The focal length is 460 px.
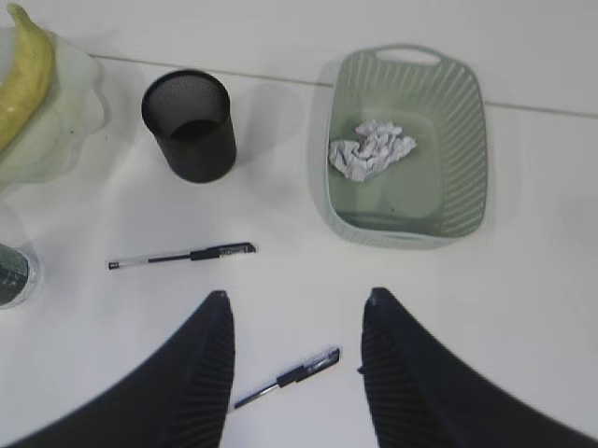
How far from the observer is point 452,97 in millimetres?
517

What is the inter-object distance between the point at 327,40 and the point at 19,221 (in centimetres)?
42.3

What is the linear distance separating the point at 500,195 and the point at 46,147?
0.522m

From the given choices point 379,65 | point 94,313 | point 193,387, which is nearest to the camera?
point 193,387

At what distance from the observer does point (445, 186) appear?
20.56 inches

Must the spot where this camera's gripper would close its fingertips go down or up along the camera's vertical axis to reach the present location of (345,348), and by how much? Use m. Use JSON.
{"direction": "down", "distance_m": 0.119}

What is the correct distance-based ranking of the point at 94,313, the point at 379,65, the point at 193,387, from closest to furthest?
the point at 193,387 → the point at 94,313 → the point at 379,65

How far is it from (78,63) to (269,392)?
416mm

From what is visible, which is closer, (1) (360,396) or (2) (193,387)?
(2) (193,387)

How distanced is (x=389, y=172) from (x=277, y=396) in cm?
27.1

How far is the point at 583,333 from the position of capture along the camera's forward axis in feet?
1.560

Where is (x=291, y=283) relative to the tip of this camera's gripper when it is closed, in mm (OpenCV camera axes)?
(-9, 57, 363)

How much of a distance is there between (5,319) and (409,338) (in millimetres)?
495

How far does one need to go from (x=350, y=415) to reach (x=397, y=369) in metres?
0.395

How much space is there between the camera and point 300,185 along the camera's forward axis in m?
0.526

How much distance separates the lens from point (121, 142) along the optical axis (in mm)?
536

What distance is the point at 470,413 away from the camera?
0.219 ft

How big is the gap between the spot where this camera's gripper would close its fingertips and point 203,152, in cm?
35.0

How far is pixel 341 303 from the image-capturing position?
0.479 meters

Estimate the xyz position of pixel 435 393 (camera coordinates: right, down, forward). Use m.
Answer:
(0.021, 0.030, 0.073)

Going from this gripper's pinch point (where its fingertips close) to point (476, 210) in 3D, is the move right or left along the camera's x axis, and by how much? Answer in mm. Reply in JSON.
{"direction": "right", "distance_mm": 168}

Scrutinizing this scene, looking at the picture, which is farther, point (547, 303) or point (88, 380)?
point (547, 303)

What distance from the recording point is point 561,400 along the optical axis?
45.1 centimetres

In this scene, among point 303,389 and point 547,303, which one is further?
point 547,303

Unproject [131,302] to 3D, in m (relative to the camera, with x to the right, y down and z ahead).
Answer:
(-0.173, 0.099, 0.471)

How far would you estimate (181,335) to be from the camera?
9.3cm

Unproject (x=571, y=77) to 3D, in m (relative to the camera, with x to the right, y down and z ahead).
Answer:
(0.348, -0.166, 0.594)
